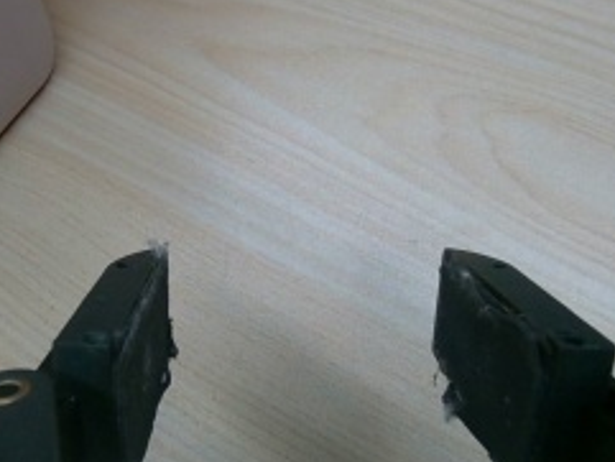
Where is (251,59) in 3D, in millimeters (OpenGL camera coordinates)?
(-18, 54, -177)

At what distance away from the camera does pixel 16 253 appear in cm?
14.6

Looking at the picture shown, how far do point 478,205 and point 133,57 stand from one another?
0.378 feet

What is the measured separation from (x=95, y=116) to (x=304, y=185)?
6.9 cm

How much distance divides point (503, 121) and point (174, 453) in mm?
128

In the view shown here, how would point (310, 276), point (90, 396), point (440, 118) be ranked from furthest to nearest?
point (440, 118) → point (310, 276) → point (90, 396)

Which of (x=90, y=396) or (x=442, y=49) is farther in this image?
(x=442, y=49)

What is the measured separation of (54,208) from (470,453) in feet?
0.41

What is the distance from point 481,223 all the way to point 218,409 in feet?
0.28

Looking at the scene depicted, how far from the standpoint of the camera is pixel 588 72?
17.6 centimetres

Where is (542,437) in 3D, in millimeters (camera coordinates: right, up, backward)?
(30, -27, -73)

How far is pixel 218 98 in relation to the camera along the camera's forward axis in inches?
6.69

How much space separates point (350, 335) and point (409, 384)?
0.059 feet

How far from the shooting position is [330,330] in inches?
5.48

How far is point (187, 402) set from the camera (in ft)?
0.43

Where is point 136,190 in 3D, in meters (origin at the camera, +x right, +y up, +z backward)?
(-0.049, 0.012, -0.156)

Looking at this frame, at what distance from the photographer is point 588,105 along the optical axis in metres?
0.17

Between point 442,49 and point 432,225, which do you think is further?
point 442,49

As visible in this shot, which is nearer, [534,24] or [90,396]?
[90,396]

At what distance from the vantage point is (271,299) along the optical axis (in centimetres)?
14.2

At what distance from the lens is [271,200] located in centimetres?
15.5

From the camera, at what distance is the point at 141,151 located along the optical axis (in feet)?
0.53

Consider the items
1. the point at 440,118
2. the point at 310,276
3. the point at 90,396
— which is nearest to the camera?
the point at 90,396
